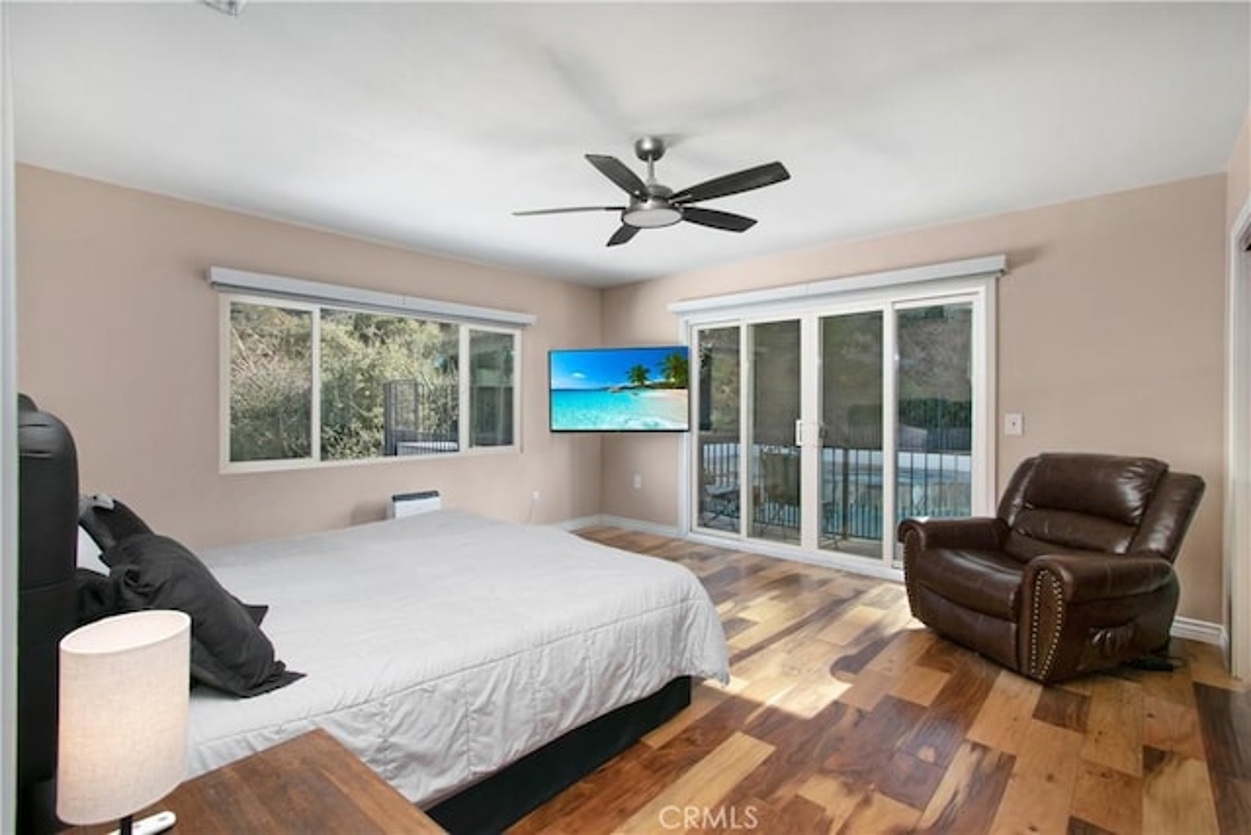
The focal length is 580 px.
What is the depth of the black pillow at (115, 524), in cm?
188.7
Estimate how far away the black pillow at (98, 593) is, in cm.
128.1
